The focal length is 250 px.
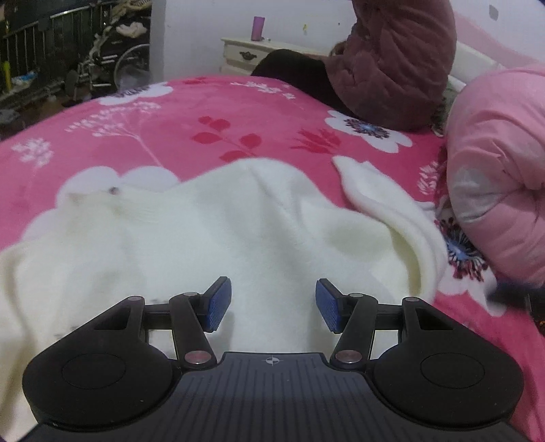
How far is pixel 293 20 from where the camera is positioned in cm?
120.8

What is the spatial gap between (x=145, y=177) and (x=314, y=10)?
150.3cm

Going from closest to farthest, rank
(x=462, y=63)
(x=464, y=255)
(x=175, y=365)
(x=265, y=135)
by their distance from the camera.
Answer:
(x=175, y=365) < (x=464, y=255) < (x=265, y=135) < (x=462, y=63)

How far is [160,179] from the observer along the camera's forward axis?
30.4 cm

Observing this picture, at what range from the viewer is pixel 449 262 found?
27.7 cm

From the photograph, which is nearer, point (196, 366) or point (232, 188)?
point (196, 366)

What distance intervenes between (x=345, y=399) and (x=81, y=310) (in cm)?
19.8

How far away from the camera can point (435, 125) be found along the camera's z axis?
673mm

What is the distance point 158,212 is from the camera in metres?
0.23

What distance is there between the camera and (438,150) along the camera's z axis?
56.0cm

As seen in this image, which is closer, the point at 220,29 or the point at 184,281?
the point at 184,281

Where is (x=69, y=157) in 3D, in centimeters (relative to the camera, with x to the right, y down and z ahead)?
(-33.7, -10.9, 31.2)

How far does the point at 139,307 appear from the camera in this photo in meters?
0.08

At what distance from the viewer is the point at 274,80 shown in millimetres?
719

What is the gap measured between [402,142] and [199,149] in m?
0.45

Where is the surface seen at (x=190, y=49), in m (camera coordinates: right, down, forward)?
(-0.537, -1.111, 1.303)

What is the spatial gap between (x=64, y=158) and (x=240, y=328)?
39.4 centimetres

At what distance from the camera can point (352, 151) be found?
44.2cm

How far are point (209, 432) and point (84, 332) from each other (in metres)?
0.06

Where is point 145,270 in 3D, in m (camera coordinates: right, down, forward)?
(-0.105, 0.039, 0.190)

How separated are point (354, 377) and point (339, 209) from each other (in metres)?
0.20

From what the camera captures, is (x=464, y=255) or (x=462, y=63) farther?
(x=462, y=63)

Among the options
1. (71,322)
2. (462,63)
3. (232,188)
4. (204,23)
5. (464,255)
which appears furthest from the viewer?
(204,23)
